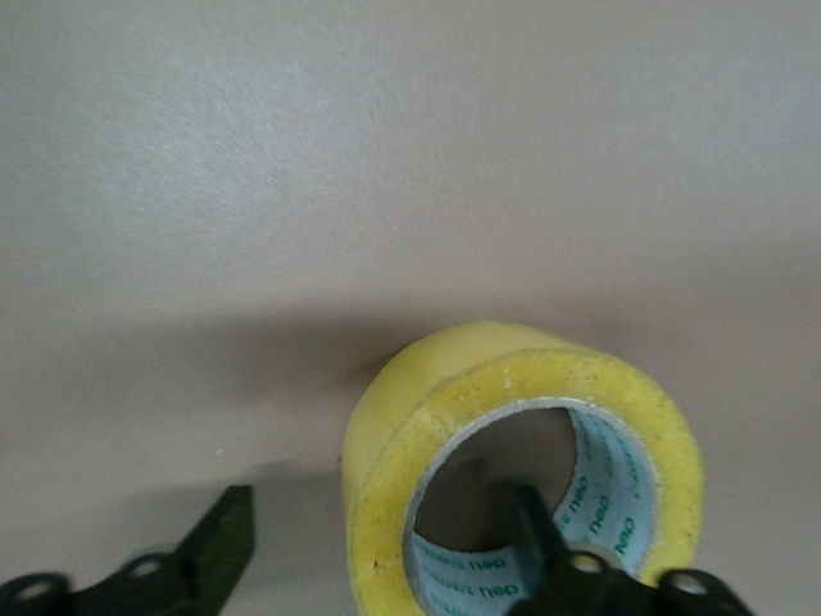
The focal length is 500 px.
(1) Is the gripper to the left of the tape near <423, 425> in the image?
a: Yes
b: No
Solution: a
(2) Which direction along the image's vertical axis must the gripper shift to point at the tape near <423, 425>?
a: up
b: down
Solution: a
